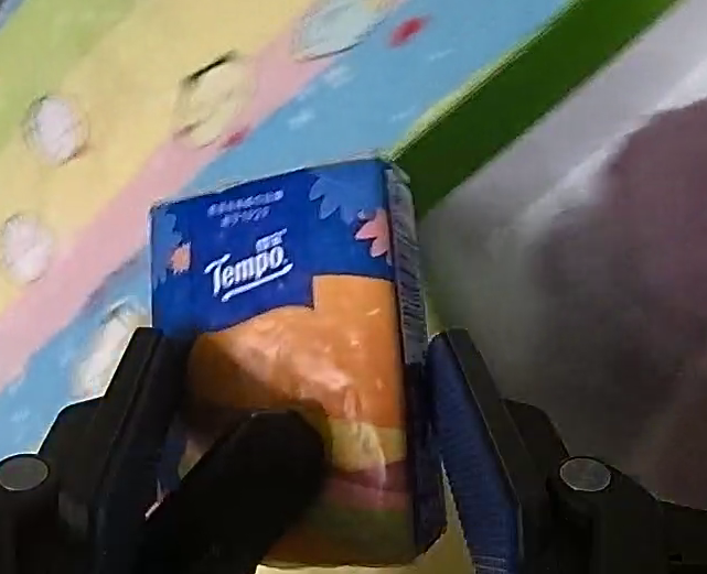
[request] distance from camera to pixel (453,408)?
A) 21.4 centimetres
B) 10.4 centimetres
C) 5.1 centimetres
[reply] B
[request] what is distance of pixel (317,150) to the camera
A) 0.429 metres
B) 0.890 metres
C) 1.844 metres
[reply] A
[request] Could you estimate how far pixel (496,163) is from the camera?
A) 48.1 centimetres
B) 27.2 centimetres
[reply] B
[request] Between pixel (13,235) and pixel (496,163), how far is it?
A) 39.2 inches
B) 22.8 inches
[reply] B
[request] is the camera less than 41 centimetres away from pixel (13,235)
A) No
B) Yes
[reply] A
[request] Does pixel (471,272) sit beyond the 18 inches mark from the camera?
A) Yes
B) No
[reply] B
